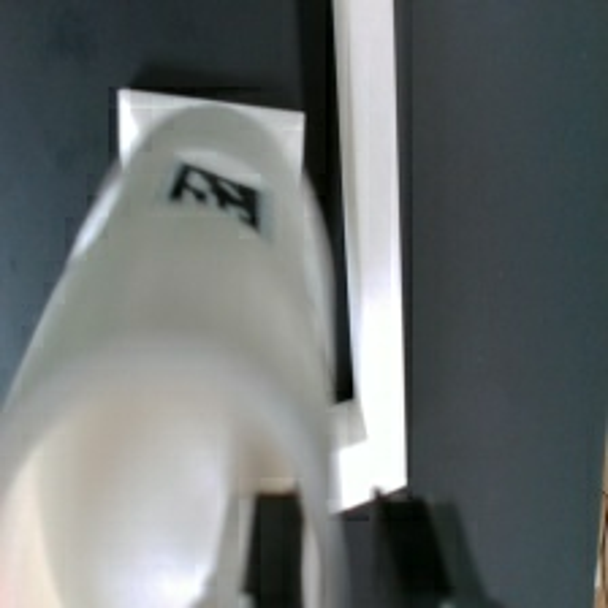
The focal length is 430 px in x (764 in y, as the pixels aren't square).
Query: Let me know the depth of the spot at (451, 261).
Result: In camera coordinates, the spot at (451, 261) has a depth of 24.3 centimeters.
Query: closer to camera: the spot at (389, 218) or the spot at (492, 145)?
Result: The spot at (389, 218) and the spot at (492, 145) differ in depth, and the closer of them is the spot at (389, 218).
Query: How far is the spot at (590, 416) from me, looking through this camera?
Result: The z-distance from the camera to the spot at (590, 416) is 27.4 centimeters.
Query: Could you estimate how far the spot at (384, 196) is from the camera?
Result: The camera's distance to the spot at (384, 196) comes out to 19.9 centimeters.
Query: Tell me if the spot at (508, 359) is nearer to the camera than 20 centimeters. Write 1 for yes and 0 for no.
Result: 0
